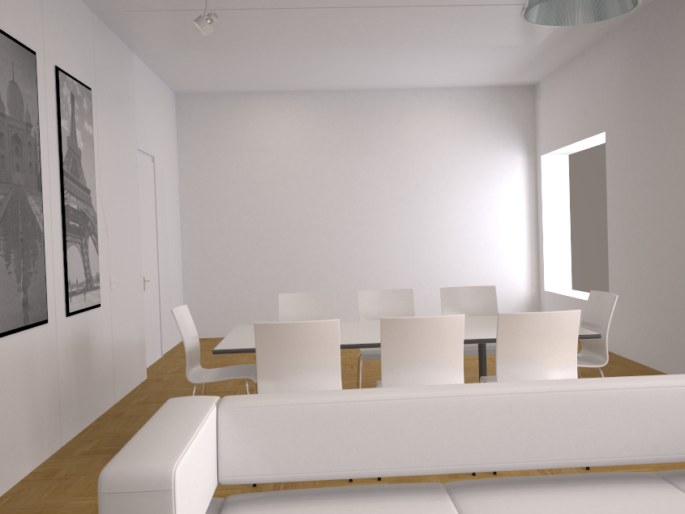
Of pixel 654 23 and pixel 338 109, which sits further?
pixel 338 109

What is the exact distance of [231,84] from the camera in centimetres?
978

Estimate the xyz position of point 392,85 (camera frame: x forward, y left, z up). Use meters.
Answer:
(10.14, -0.71, 2.42)

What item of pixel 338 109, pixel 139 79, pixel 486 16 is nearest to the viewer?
pixel 486 16

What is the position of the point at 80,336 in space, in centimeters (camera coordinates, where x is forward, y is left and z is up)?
(545, 197, -60)

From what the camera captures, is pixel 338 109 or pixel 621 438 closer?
pixel 621 438

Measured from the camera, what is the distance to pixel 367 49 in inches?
320

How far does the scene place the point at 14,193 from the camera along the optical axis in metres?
4.32

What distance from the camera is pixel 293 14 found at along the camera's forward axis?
6.23 m

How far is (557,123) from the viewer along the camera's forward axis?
31.1 ft

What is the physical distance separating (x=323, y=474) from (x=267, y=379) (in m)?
1.78

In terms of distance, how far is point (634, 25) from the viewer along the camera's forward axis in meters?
7.09

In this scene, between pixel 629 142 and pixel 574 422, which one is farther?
pixel 629 142

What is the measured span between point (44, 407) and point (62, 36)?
2.66m

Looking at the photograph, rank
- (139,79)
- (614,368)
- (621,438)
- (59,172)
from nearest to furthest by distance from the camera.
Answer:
(621,438), (59,172), (614,368), (139,79)

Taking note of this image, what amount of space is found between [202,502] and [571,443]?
119 centimetres

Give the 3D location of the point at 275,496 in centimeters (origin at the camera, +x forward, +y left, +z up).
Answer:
(241, 22, -80)

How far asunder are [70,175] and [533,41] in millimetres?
4743

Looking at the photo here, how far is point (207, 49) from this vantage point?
24.0 feet

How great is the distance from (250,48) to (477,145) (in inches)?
169

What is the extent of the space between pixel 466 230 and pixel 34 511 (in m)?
7.67

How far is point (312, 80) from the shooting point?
968 cm

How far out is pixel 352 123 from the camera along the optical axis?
34.0 feet
